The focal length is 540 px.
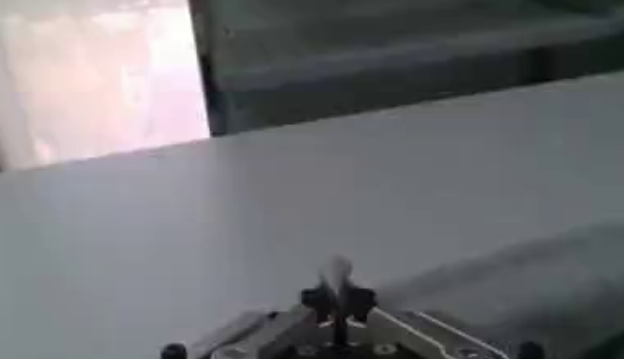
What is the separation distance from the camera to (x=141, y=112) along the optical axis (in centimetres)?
163.7

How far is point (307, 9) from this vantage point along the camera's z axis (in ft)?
4.647

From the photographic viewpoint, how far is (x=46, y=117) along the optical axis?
160.3cm

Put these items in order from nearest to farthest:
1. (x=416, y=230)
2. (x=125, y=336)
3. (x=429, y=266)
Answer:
(x=125, y=336)
(x=429, y=266)
(x=416, y=230)

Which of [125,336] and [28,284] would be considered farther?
[28,284]

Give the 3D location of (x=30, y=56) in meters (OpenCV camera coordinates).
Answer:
(-0.814, -0.355, 1.530)

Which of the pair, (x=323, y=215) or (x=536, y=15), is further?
(x=536, y=15)

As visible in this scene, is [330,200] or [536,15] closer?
[330,200]

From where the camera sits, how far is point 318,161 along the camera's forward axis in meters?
0.466

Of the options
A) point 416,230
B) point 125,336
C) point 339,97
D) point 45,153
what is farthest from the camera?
point 45,153

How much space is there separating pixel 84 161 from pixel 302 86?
38.78 inches

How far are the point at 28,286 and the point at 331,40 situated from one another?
994mm

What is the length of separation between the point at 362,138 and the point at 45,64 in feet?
4.456

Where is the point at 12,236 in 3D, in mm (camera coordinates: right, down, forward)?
(-220, 42, 392)

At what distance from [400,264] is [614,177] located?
0.188m

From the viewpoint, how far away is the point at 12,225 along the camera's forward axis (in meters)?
0.409

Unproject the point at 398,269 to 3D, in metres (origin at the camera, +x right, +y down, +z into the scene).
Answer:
(0.050, 0.052, 0.314)

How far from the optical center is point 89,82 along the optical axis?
158.1cm

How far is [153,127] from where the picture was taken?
65.38 inches

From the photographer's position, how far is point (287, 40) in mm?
1264

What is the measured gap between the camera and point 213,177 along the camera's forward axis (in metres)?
0.453

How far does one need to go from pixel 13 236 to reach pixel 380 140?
1.018ft

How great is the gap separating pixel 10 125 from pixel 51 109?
13.5cm
